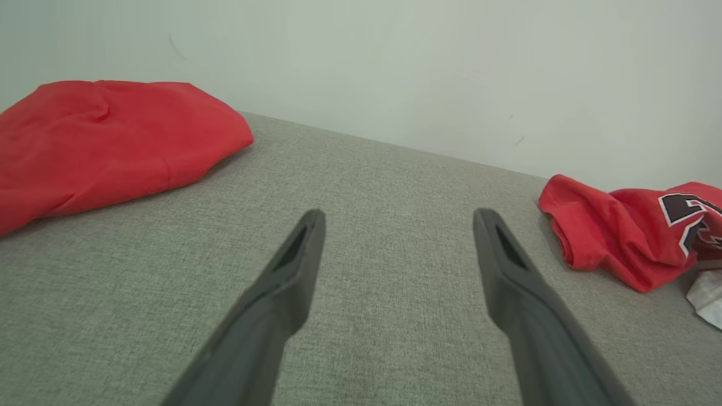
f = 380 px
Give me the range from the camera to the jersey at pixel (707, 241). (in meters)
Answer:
Depth: 0.257 m.
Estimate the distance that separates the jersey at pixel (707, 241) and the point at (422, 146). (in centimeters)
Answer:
Roughly 40.9 cm in a straight line.
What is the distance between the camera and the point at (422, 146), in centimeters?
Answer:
Approximately 61.4 cm.
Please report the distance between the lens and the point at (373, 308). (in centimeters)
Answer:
I'd say 22.1 cm.
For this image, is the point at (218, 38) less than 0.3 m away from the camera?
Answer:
No
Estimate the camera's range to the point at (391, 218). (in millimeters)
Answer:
It's roughly 292 mm from the lens.
